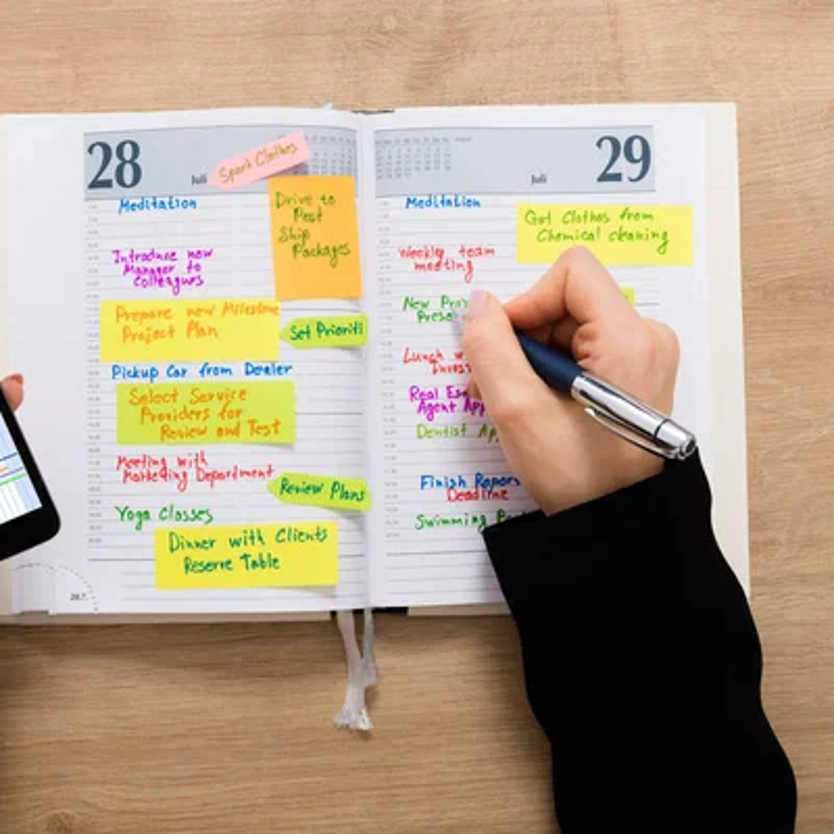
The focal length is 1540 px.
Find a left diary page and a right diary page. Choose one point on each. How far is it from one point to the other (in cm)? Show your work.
Left diary page: at (182, 357), depth ≈ 65.5 cm
Right diary page: at (503, 249), depth ≈ 65.8 cm
Offset across the image ≈ 14.5 cm
Depth offset = 65.8 - 65.5 = 0.3 cm
Straight-line distance = √(offset across the image² + depth offset²) = √(14.5² + 0.3²) = 14.5 cm
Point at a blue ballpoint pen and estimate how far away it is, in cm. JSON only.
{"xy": [609, 403], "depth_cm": 59.4}
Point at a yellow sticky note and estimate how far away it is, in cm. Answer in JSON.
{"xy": [247, 555], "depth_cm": 65.0}
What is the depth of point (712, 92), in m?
0.67
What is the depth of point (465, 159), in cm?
65.8
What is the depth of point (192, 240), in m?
0.66
